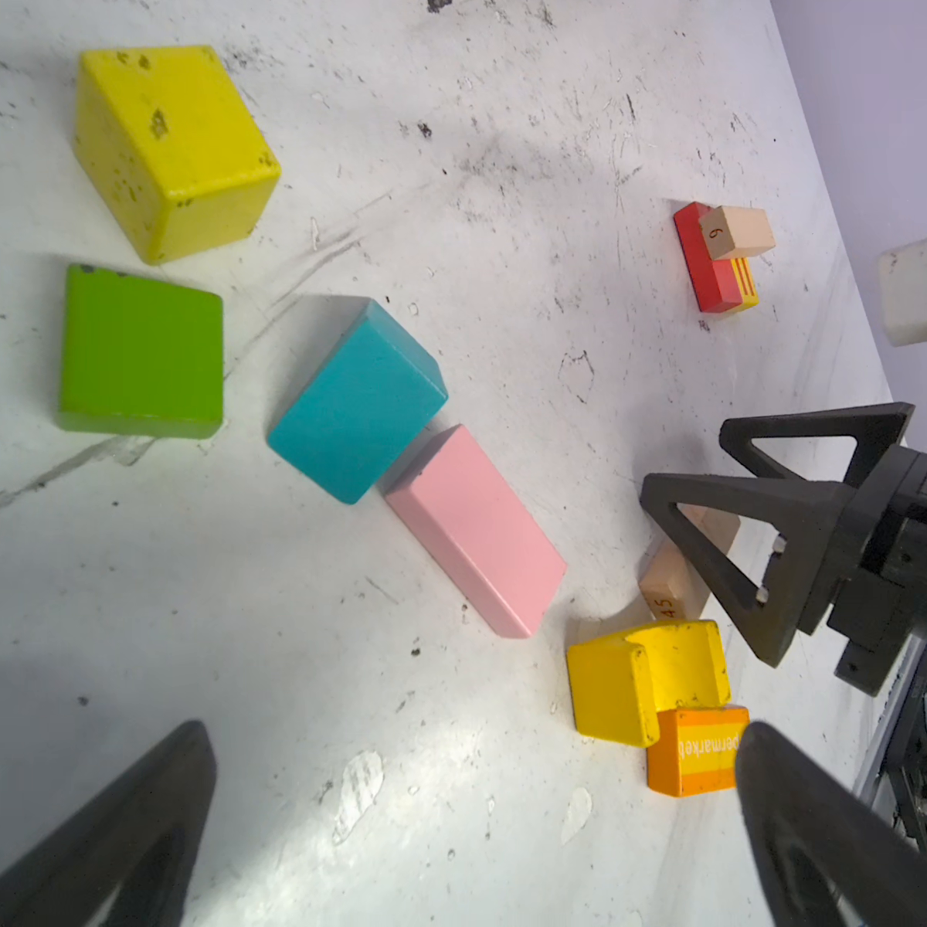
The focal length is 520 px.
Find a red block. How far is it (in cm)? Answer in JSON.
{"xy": [712, 275], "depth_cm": 31.0}
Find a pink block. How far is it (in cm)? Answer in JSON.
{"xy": [455, 500], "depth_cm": 15.5}
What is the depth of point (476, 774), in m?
0.158
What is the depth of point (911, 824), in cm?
35.8
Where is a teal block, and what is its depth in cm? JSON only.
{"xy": [372, 397], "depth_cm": 13.9}
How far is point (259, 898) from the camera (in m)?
0.117
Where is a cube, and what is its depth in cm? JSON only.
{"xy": [177, 159], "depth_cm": 11.0}
